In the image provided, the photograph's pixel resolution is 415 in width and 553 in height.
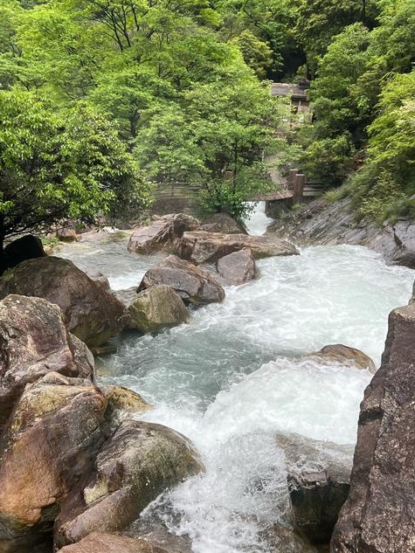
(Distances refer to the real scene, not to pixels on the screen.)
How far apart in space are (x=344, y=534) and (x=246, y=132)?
18363 mm

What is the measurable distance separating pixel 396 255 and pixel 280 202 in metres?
10.9

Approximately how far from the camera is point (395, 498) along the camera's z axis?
4653mm

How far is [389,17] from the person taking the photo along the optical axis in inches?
1002

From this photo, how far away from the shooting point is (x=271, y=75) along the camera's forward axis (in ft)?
134

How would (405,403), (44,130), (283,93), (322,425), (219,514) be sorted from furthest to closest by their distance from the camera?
1. (283,93)
2. (44,130)
3. (322,425)
4. (219,514)
5. (405,403)

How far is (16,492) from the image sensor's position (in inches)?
229

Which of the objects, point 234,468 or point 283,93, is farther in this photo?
point 283,93

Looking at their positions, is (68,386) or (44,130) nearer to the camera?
(68,386)

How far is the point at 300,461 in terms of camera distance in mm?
6759

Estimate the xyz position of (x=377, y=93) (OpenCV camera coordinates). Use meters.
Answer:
(9.16, -9.66, 24.49)

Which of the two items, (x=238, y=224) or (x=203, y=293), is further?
(x=238, y=224)

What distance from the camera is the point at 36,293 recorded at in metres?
11.9

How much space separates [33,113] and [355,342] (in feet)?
33.5

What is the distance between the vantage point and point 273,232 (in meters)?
25.5

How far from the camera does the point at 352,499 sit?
5.19 metres

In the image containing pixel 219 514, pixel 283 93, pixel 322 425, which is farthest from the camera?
pixel 283 93

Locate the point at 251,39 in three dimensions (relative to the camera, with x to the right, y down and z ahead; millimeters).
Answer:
(3433, -18081, 36076)

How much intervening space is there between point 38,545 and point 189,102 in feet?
72.0

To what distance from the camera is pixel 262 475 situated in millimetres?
6750

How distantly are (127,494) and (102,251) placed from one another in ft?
51.2

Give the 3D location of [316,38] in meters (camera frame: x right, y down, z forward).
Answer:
(8.30, -17.81, 35.11)

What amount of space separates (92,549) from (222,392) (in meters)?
5.13
